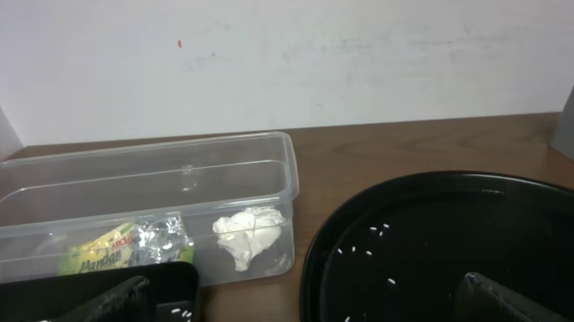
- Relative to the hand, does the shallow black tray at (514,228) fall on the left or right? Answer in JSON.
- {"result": "right"}
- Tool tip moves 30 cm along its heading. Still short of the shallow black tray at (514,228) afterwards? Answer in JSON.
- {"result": false}
